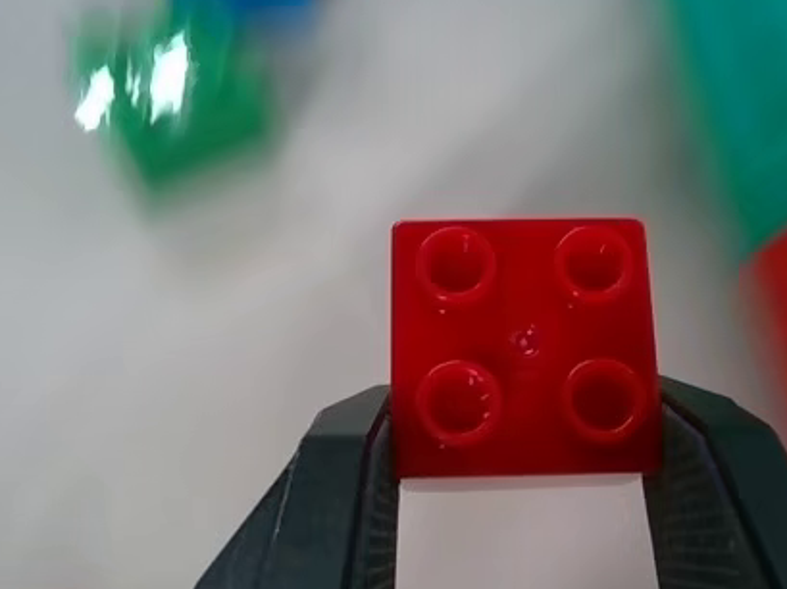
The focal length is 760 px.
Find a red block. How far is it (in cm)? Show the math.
Position in the image: (528, 347)
Opposite edges: (392, 350), (655, 344)
Span in the image = sqrt((655 - 392)^2 + (350 - 344)^2) = 263 px
Real span ≈ 3.2 cm
Depth = focal length * real span / span in the image = 760 * 3.2 / 263 = 9.2 cm
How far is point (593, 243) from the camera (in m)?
0.095
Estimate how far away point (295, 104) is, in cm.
19.5
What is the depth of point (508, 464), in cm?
8.8
